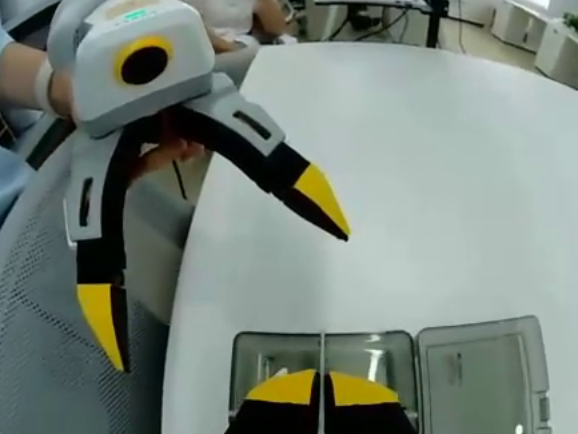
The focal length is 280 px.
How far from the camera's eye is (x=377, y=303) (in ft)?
0.699

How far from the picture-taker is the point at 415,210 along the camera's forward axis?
10.29 inches

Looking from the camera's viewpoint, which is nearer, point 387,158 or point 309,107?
point 387,158

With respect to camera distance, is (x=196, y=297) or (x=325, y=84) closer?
(x=196, y=297)

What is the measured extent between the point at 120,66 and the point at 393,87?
425mm

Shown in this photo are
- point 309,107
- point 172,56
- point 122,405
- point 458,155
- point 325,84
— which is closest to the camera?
point 172,56

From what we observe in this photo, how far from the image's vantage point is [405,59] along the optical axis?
0.483 metres

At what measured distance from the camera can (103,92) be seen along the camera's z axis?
0.328 ft

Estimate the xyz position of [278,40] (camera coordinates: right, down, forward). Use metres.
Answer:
(-0.074, -0.829, 1.141)

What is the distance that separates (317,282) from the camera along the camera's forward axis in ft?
0.762

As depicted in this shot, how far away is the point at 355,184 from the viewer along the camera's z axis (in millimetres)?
290

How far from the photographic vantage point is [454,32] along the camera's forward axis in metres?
2.709

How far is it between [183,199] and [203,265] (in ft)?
0.281

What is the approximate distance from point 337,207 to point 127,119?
0.131 m

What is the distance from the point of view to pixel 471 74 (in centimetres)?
44.4

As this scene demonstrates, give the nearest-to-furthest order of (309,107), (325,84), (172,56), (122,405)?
(172,56) < (122,405) < (309,107) < (325,84)

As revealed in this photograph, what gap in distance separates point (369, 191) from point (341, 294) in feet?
0.380

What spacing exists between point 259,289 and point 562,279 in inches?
12.43

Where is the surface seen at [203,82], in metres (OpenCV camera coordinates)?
(-0.048, -0.074, 0.138)

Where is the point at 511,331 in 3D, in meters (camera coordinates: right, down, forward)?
(0.168, 0.084, 0.151)

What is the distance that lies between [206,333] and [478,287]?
9.58 inches

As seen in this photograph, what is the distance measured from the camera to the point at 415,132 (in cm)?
33.3

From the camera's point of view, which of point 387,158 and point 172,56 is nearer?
point 172,56
